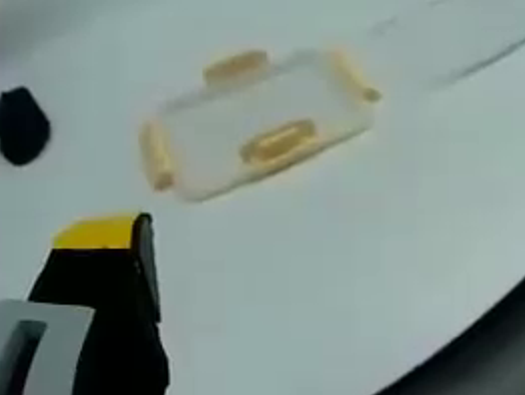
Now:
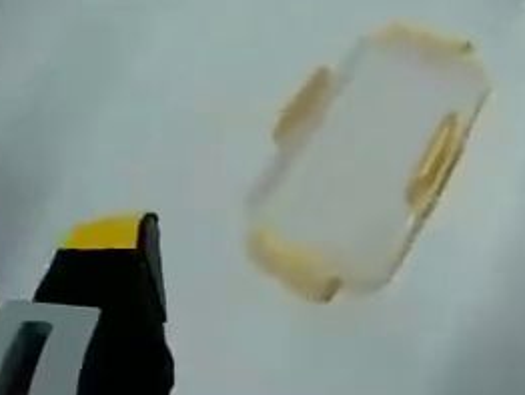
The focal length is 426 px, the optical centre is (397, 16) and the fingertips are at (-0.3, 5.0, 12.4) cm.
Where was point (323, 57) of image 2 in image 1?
[271, 45]
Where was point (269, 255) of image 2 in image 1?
[149, 143]
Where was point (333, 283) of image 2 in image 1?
[166, 179]
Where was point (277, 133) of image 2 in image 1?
[207, 74]
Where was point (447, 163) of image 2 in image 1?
[291, 155]
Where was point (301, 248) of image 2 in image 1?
[167, 149]
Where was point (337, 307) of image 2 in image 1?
[159, 195]
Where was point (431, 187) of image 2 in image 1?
[268, 162]
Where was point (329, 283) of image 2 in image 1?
[163, 177]
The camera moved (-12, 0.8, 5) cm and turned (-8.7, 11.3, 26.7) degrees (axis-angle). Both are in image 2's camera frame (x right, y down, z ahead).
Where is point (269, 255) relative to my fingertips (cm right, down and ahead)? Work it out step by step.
Same point in image 1: (149, 143)
Lens distortion: too large to triangulate
Depth by eye ≈ 22.5 cm
Right of the camera ≈ -7.9 cm
Down from the camera ≈ 14.7 cm
Offset = (right, down, depth) - fingertips = (-7.9, 14.7, 22.5) - (-0.3, 5.0, 12.4) = (-7.6, 9.7, 10.1) cm
Would closing now pinch that exact spot? no
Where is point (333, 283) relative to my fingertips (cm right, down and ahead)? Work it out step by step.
Same point in image 1: (166, 179)
Lens distortion: too large to triangulate
Depth by eye ≈ 20.9 cm
Right of the camera ≈ -3.7 cm
Down from the camera ≈ 15.4 cm
Offset = (right, down, depth) - fingertips = (-3.7, 15.4, 20.9) - (-0.3, 5.0, 12.4) = (-3.4, 10.4, 8.5) cm
Would closing now pinch that exact spot? no
